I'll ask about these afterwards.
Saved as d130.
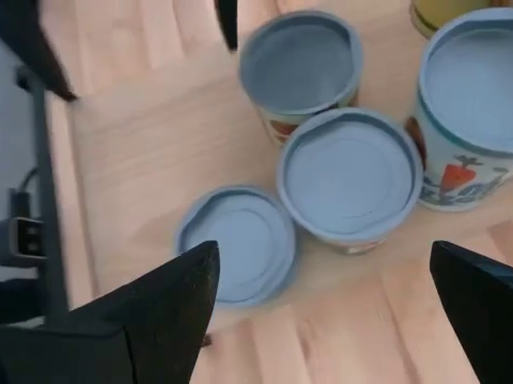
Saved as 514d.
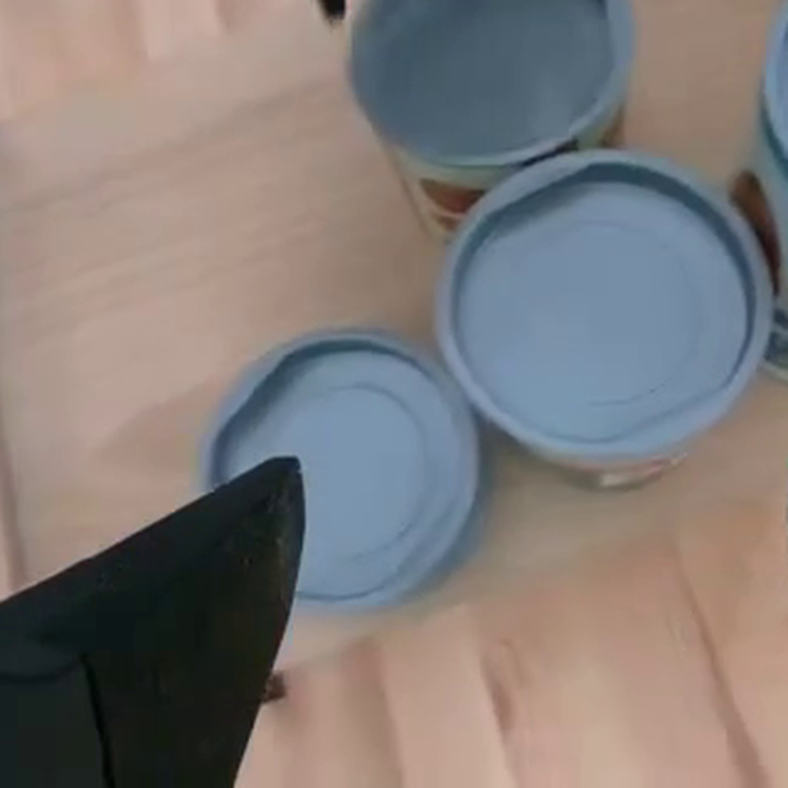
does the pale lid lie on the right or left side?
Right.

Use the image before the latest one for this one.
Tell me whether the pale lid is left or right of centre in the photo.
Right.

